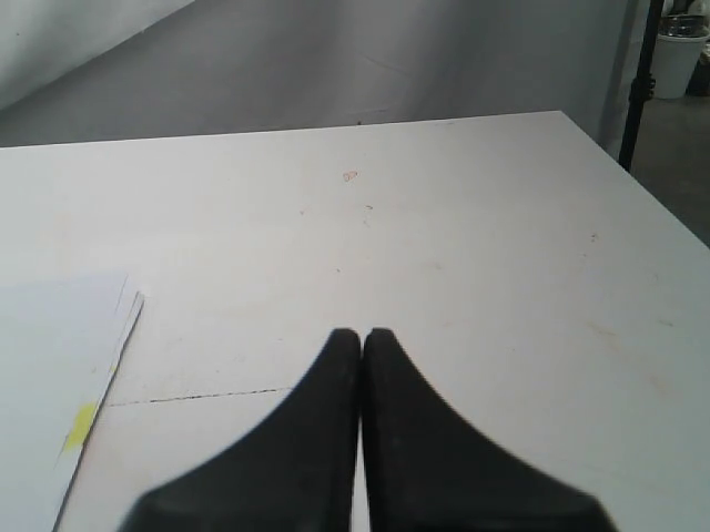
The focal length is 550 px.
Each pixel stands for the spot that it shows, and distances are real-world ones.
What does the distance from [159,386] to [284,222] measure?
20.1 centimetres

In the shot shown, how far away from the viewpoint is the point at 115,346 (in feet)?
1.219

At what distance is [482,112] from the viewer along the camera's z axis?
1025mm

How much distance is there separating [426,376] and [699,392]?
16.0 centimetres

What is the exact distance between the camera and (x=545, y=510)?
0.053 m

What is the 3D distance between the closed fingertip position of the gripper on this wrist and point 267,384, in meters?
0.234

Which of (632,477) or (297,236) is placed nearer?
(632,477)

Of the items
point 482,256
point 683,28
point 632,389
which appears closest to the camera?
point 632,389

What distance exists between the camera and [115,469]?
295 millimetres

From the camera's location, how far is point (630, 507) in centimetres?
27.0

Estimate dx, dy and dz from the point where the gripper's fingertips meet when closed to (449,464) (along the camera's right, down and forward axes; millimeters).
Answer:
(10, -7, -55)

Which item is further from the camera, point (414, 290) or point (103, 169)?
point (103, 169)

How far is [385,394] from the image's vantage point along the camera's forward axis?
8.8 centimetres

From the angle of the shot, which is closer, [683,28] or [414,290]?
[414,290]

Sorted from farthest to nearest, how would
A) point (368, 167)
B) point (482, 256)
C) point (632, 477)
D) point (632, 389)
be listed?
point (368, 167) → point (482, 256) → point (632, 389) → point (632, 477)

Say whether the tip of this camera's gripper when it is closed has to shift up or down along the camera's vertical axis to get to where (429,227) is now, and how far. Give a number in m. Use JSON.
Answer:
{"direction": "up", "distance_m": 0.049}

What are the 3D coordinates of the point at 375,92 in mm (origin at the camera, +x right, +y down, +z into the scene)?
(38, -272, 977)

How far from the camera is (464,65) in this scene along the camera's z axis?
97.3 centimetres

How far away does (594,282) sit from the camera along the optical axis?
1.369 feet

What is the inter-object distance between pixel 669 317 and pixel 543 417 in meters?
0.138

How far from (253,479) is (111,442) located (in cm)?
29.1

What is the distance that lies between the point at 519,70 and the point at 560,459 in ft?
2.764

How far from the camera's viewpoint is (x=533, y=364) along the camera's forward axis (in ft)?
1.147

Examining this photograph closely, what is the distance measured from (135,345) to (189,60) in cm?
65.3

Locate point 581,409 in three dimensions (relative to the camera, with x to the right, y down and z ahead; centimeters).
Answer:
(13.2, 9.6, 31.9)

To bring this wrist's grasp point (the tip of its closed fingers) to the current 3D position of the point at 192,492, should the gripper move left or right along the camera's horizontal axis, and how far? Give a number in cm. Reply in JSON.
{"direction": "left", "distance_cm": 1.8}

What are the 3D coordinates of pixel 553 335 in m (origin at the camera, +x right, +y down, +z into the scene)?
(0.134, 0.061, 0.371)
